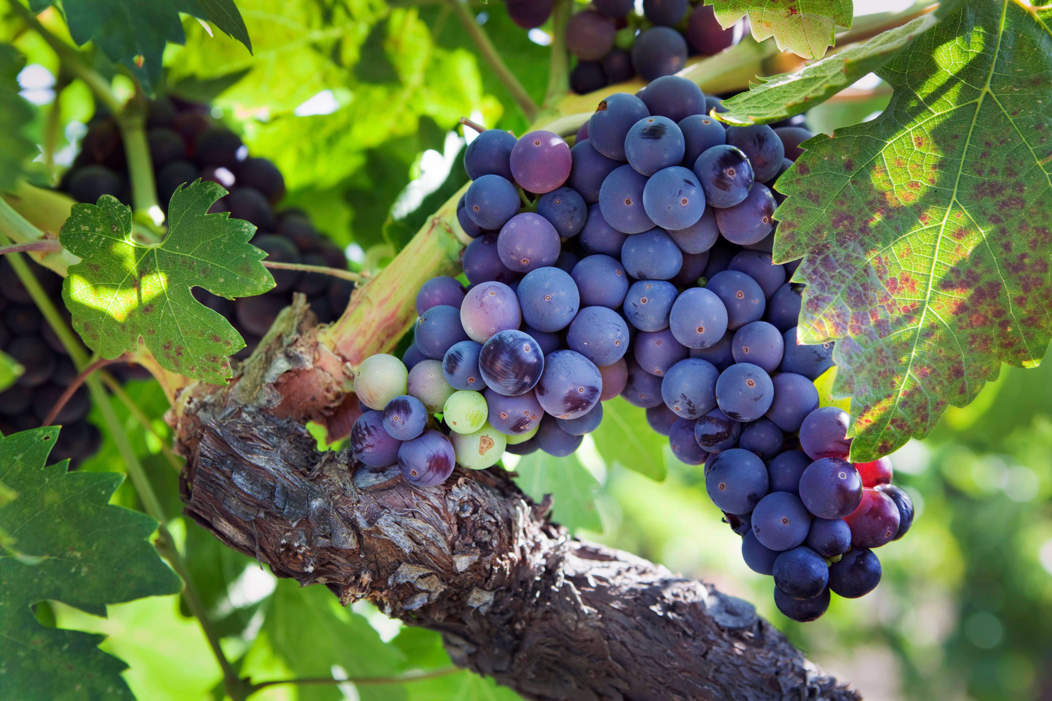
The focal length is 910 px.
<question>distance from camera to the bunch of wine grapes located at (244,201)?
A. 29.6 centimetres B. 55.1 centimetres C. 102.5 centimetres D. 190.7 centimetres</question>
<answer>A</answer>
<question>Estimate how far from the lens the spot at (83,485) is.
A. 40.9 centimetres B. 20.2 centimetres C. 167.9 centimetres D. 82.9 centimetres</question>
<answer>B</answer>
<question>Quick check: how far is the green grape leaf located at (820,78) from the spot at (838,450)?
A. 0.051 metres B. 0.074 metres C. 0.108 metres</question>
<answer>B</answer>
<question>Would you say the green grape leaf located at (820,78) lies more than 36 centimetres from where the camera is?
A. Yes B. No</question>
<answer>B</answer>
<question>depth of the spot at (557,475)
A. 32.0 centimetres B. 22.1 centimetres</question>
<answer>A</answer>
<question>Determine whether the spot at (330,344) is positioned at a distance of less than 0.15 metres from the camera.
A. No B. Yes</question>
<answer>A</answer>
